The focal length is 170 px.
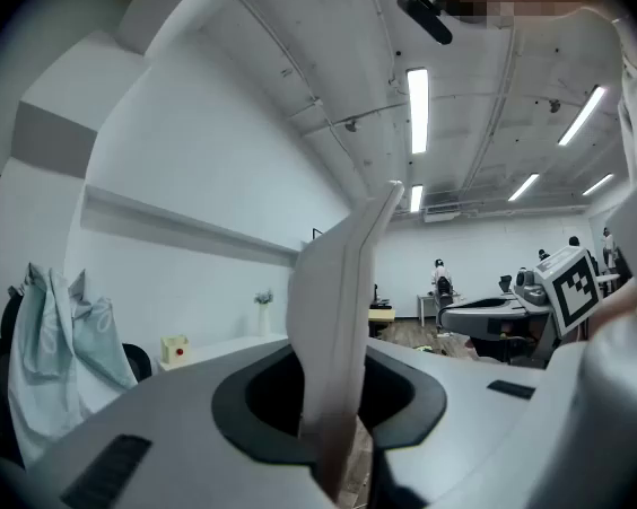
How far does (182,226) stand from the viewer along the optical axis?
92.2 cm

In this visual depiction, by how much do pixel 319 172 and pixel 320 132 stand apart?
63.0cm

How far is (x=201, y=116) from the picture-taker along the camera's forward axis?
2.768 feet

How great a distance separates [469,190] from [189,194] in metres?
5.787

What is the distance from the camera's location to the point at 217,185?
1.003 metres

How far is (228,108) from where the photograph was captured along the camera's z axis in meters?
1.045

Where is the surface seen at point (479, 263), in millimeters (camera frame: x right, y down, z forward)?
(4957, 324, 4050)

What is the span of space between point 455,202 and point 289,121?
4760 mm

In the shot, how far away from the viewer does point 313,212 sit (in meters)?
2.270

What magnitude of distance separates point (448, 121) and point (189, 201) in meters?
3.597

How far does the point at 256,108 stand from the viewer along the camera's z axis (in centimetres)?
135.2

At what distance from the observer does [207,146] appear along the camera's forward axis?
36.01 inches

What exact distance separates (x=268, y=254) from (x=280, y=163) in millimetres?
996

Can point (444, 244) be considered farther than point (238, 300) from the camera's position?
Yes

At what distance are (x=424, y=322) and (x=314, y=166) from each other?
200.78 inches

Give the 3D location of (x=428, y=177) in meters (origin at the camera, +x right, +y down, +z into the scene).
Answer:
(2.698, -1.877, 3.492)

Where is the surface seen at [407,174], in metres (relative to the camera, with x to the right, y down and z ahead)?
(2.054, -1.859, 3.431)

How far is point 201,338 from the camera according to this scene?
0.934m

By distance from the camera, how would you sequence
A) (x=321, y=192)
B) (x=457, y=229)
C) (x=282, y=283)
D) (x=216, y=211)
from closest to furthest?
1. (x=216, y=211)
2. (x=282, y=283)
3. (x=321, y=192)
4. (x=457, y=229)

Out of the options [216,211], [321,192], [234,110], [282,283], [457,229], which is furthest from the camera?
[457,229]

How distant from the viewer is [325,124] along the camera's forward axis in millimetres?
1989

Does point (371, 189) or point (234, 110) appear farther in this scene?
point (371, 189)

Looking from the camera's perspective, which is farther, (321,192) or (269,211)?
(321,192)
